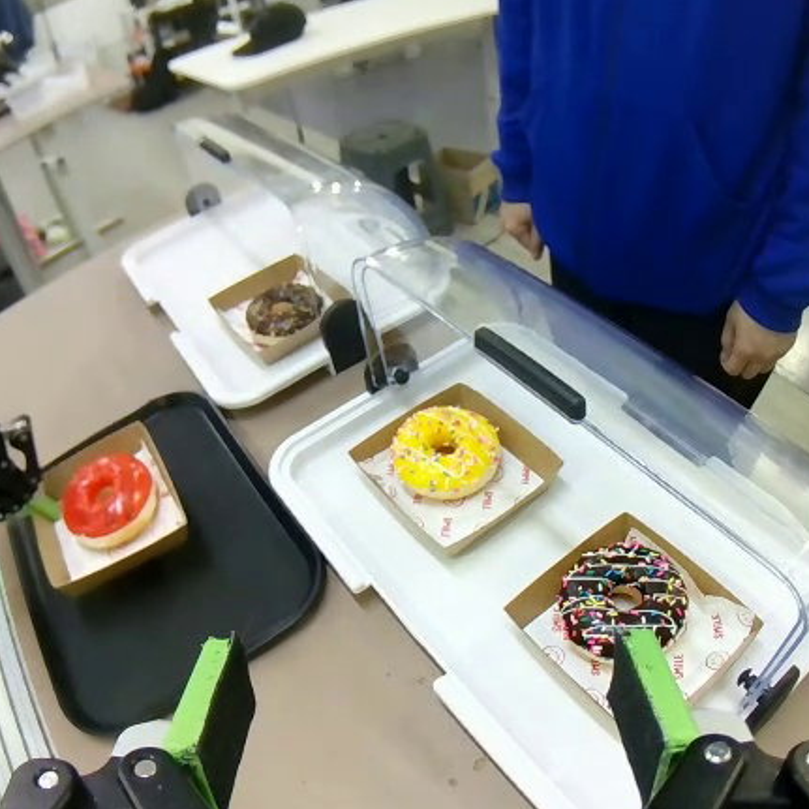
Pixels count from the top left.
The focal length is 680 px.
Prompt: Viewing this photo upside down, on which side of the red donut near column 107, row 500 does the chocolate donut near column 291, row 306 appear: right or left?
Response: left

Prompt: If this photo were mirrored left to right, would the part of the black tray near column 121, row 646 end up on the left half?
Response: no

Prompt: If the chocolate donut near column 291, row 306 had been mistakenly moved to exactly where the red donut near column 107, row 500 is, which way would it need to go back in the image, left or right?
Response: right

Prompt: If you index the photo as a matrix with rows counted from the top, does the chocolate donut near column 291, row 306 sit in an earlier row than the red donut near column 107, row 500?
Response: yes

